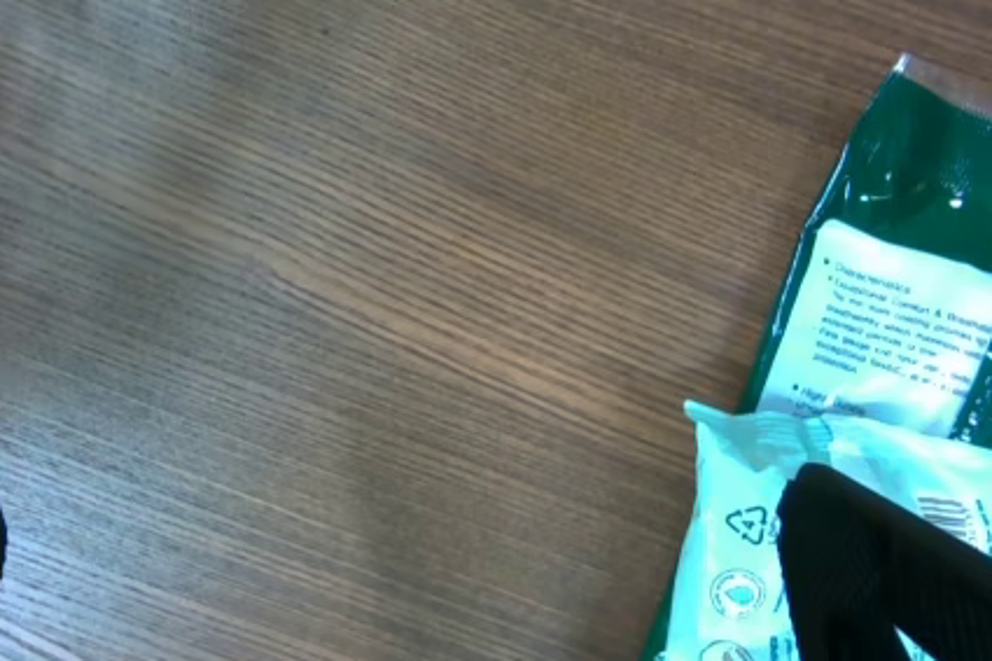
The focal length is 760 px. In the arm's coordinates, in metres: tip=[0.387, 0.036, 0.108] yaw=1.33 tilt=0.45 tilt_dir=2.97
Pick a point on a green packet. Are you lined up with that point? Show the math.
Green packet: at (951, 332)
Going straight down, the gripper lands at: (408, 363)
Error right in the image ≈ 0.145 m
Error up in the image ≈ 0.011 m
Image right, in the arm's axes = (cos(yaw), sin(yaw)) = (cos(1.33), sin(1.33)) = (0.238, 0.971)
Image up, in the arm's axes = (-sin(yaw), cos(yaw)) = (-0.971, 0.238)
Move = error right * image right + error up * image up = 0.145 * (0.238, 0.971) + 0.011 * (-0.971, 0.238) = (0.024, 0.143) m
Target = tip + move = (0.387, 0.036) + (0.024, 0.143) = (0.411, 0.179) m
Length of the move = sqrt(0.024^2 + 0.143^2) = 0.145 m
Lined up (within 0.02 m)? 0.145 >= 0.02, so no
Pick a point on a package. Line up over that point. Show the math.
Package: at (951, 479)
Going straight down, the gripper lands at: (408, 363)
Error right in the image ≈ 0.135 m
Error up in the image ≈ -0.024 m
Image right, in the arm's axes = (cos(yaw), sin(yaw)) = (cos(1.33), sin(1.33)) = (0.238, 0.971)
Image up, in the arm's axes = (-sin(yaw), cos(yaw)) = (-0.971, 0.238)
Move = error right * image right + error up * image up = 0.135 * (0.238, 0.971) + (-0.024) * (-0.971, 0.238) = (0.055, 0.125) m
Target = tip + move = (0.387, 0.036) + (0.055, 0.125) = (0.442, 0.161) m
Length of the move = sqrt(0.055^2 + 0.125^2) = 0.137 m
Already lined up (within 0.02 m)? 0.137 >= 0.02, so no
